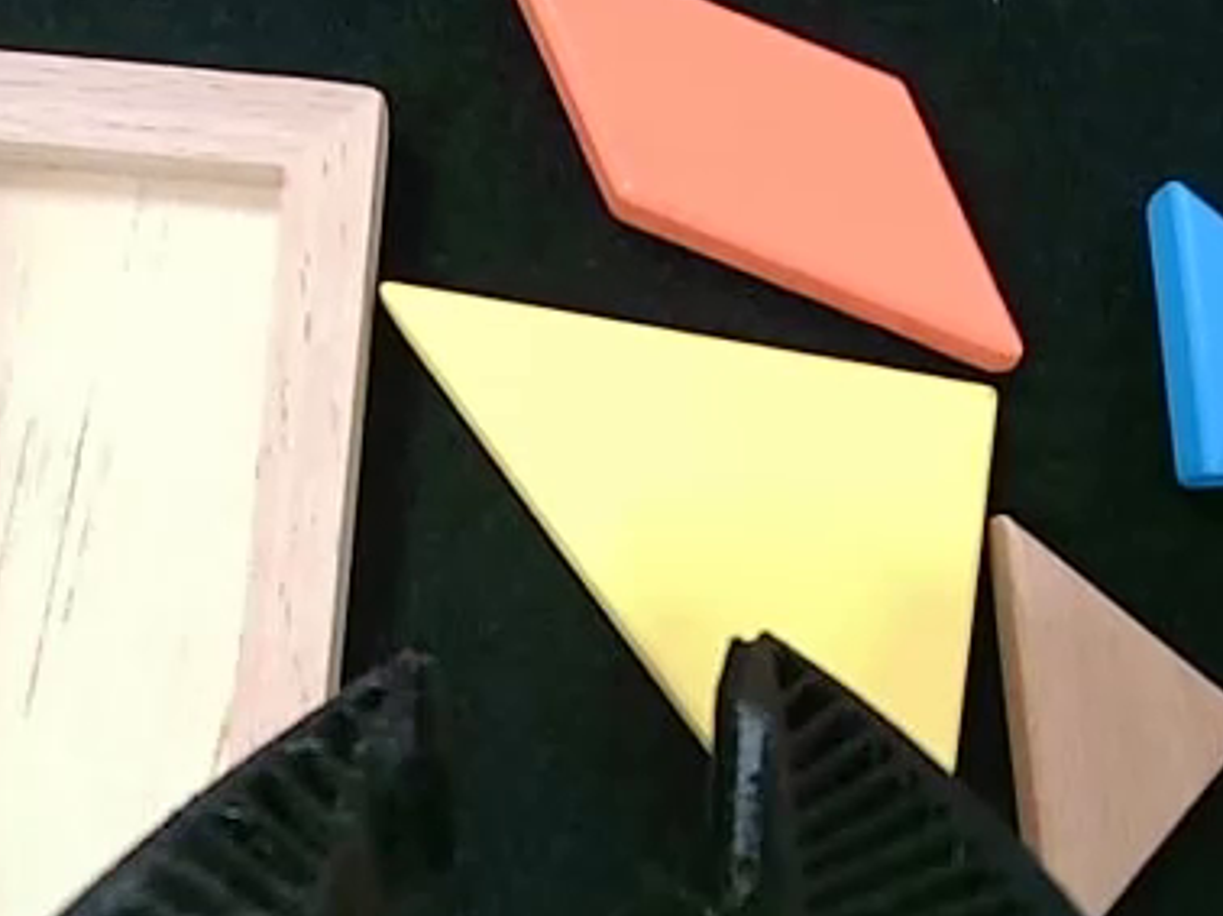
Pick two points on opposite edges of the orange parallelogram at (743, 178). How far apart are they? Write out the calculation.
True size ≈ 2.7 cm
Opposite edges: (711, 257), (801, 41)
Apparent size = √((801 − 711)² + (257 − 41)²) = 234 px
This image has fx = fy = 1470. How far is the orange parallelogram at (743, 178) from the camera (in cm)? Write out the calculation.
Depth = focal length × true size / apparent size = 1470 × 2.7 / 234 = 17.0 cm
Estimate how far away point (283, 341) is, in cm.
16.1
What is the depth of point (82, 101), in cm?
16.5
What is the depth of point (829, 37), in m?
0.175
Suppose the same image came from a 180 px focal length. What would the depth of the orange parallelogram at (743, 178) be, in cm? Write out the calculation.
Depth = focal length × true size / apparent size = 180 × 2.7 / 234 = 2.1 cm
